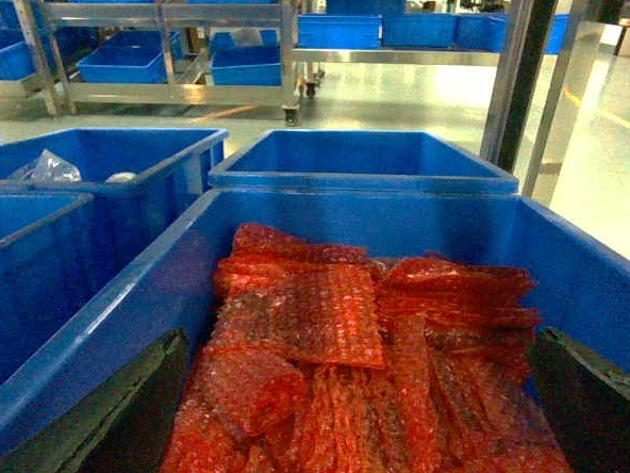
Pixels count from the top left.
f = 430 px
Of the surface at 87,327 and the surface at 492,343, the one nearer the lens is the surface at 87,327.
The surface at 241,216 is at a depth of 49cm.
Seen from the camera, the surface at 515,317 lies at a depth of 38cm.
The distance from the surface at 87,327 to the surface at 487,216 is 41cm.
The range from the camera to the surface at 543,385 is 9cm.
Of the two, the surface at 608,284 and the surface at 487,216, the one nearest the camera is the surface at 608,284.
Going straight from the surface at 543,385 to the surface at 515,317 covers 32cm.
